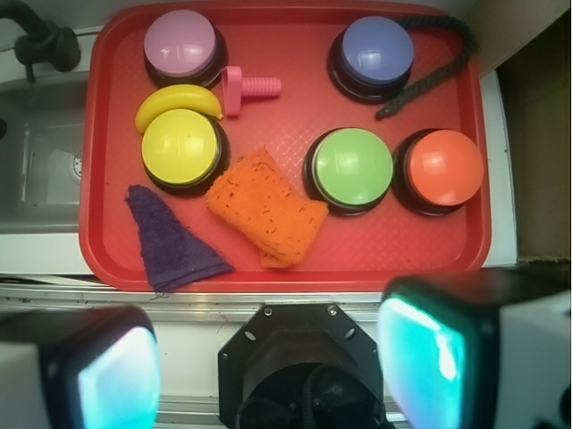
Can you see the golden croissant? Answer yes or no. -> no
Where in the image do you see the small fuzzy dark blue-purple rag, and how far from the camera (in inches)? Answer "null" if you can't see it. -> (171, 240), 10.8in
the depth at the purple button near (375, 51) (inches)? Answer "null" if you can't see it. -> 11.0in
